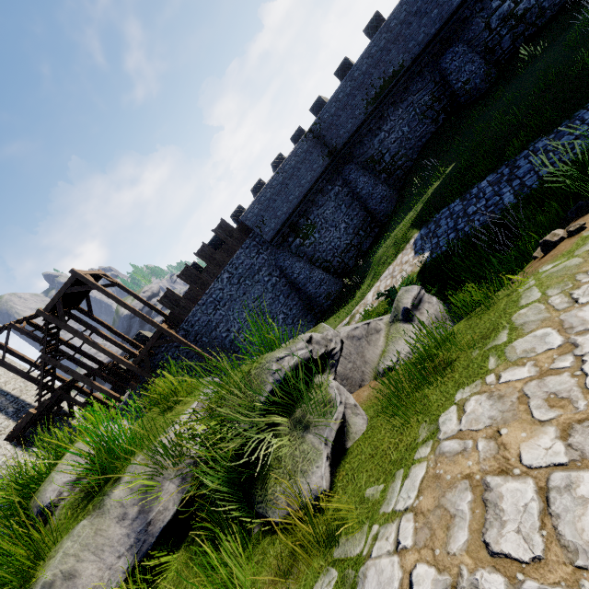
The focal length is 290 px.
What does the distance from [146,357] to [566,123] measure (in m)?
22.1

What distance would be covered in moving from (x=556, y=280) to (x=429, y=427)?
1.94 metres

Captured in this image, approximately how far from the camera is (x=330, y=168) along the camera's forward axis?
21.7 metres

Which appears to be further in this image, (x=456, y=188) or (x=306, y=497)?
(x=456, y=188)

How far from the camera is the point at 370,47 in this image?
1747 cm

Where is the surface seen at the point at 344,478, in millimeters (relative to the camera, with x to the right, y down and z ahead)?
(480, 1758, 2820)

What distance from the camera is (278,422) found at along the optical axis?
130 inches

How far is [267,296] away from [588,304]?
1977cm

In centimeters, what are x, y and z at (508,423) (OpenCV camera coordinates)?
(134, 81, 184)

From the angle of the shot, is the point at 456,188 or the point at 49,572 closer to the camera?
the point at 49,572

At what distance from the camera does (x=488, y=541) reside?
1393mm

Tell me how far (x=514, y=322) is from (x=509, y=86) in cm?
1786

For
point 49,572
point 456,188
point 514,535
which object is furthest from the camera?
point 456,188

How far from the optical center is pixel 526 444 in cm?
167

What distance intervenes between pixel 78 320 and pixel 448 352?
74.6ft

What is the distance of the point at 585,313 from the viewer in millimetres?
2246

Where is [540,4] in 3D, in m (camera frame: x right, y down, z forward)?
(12.72, -15.00, 15.21)

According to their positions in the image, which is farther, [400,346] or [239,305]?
[239,305]

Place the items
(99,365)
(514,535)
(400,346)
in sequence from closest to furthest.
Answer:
(514,535) → (400,346) → (99,365)

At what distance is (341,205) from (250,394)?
69.2 ft

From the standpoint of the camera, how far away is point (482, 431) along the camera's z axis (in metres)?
1.92

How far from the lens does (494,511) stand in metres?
1.48

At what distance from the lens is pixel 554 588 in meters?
1.14
